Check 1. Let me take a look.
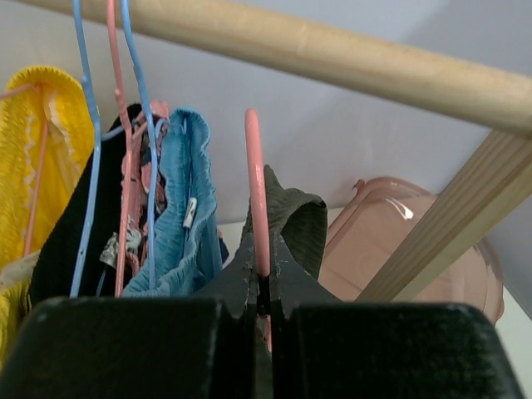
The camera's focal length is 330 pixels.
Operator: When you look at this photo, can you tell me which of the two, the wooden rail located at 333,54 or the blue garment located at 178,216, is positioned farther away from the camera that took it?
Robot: The blue garment
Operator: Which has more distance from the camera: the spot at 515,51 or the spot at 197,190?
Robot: The spot at 515,51
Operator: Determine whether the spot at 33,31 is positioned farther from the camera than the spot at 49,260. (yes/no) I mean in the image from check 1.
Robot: Yes
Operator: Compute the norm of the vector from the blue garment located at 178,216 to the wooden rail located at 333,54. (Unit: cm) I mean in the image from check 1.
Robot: Approx. 21.4cm
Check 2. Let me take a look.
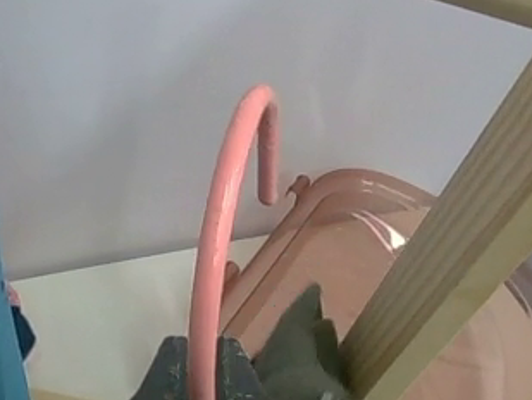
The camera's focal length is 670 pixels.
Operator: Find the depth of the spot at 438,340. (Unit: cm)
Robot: Approx. 27.0cm
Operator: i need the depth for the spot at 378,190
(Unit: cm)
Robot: Approx. 85.2cm
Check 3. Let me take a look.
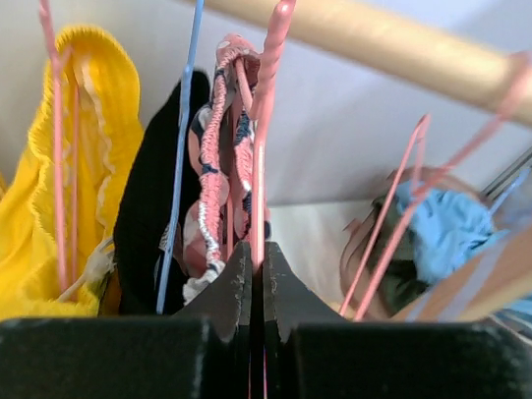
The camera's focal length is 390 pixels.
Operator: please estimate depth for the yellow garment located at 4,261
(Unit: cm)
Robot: Approx. 52.3cm
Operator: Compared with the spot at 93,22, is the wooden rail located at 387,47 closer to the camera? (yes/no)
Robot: Yes
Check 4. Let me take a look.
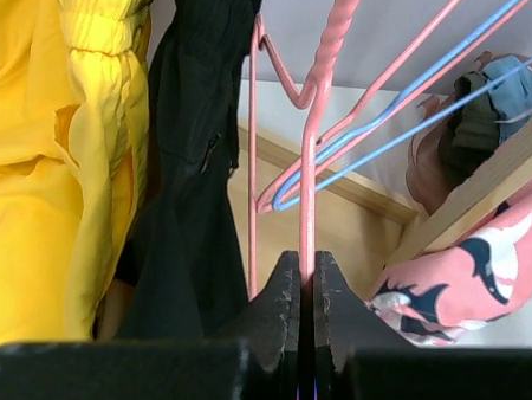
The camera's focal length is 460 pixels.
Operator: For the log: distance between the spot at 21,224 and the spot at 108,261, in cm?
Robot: Approx. 29.8cm
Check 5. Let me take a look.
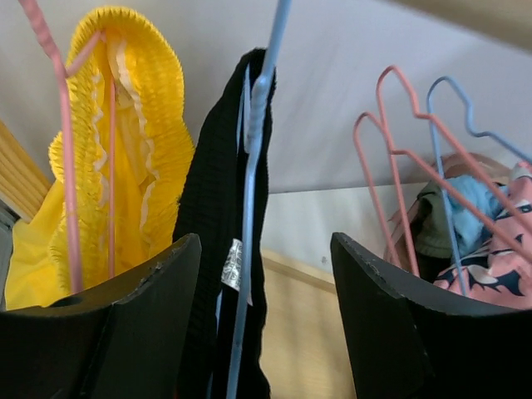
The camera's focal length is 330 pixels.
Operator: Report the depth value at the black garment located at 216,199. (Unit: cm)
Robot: Approx. 20.5cm
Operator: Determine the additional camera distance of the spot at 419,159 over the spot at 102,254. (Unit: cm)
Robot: Approx. 42.8cm
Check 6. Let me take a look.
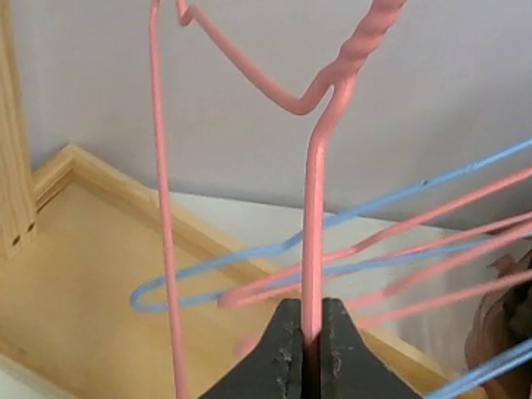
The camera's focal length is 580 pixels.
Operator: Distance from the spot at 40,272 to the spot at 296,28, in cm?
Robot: Approx. 36.6cm
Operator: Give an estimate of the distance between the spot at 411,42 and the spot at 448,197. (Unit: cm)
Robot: Approx. 27.1cm
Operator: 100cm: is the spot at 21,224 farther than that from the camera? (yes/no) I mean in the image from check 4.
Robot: No
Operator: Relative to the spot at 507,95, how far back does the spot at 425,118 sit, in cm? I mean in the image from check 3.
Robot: Approx. 48.8cm
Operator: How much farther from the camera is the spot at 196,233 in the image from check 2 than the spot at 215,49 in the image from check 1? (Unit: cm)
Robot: 64.6cm
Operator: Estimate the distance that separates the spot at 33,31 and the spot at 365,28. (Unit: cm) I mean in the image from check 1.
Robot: Approx. 44.3cm
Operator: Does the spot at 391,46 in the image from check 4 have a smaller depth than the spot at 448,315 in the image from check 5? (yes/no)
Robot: No
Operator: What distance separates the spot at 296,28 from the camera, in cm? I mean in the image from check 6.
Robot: Approx. 55.9cm
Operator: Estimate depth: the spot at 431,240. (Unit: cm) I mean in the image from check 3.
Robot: Approx. 66.2cm
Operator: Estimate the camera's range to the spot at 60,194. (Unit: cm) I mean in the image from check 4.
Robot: Approx. 51.2cm
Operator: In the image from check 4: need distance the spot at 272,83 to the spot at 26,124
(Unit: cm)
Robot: Approx. 36.7cm
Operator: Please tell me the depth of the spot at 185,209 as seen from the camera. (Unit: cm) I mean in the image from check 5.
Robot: Approx. 20.4cm
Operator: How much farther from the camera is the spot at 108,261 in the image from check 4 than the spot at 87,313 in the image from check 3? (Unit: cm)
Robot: 7.9cm
